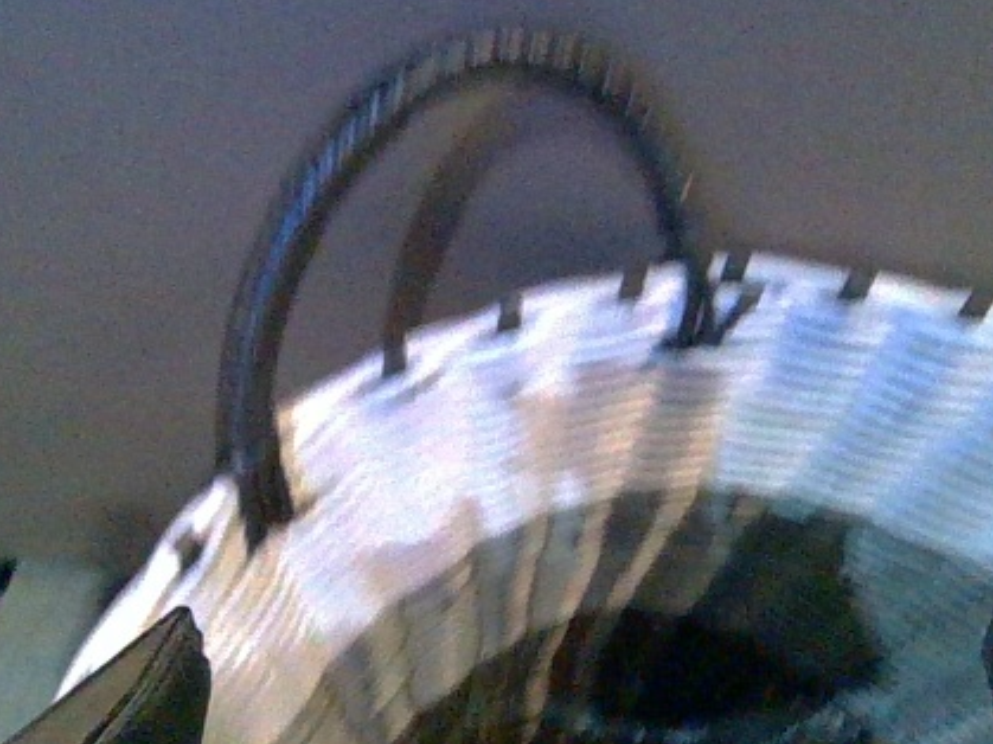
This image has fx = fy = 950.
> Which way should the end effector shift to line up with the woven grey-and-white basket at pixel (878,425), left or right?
right
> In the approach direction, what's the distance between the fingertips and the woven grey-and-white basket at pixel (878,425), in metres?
0.184
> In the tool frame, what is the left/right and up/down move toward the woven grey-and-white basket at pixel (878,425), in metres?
0.113 right, 0.085 down
